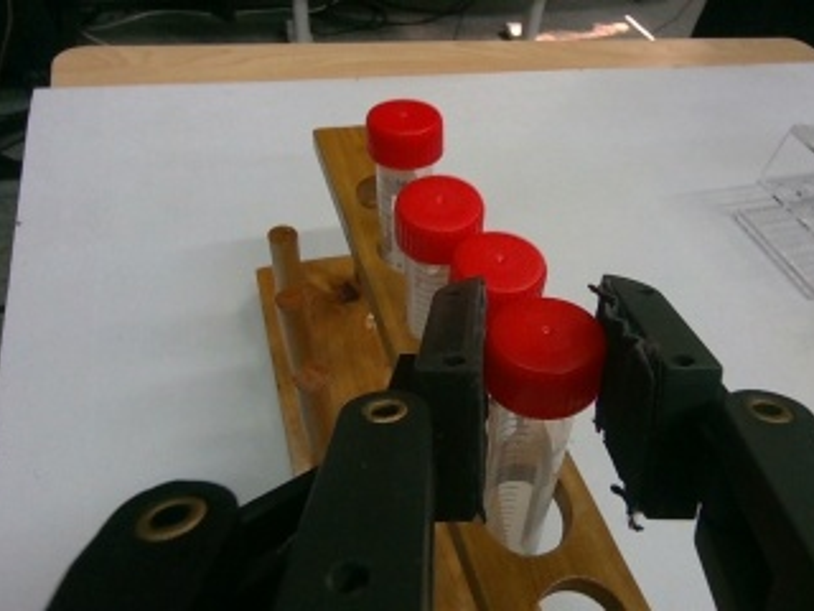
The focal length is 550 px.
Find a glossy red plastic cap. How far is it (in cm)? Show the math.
Location: (441, 202)
Endpoints: (395, 220), (482, 220)
Size in the image = 482 − 395 = 87 px
Real size ≈ 2.0 cm
Depth = focal length × real size ÷ size in the image = 550 × 2.0 ÷ 87 = 12.6 cm
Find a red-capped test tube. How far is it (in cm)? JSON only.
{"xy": [545, 350], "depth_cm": 8.6}
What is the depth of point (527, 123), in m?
0.413
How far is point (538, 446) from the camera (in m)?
0.094
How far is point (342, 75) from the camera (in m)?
0.447
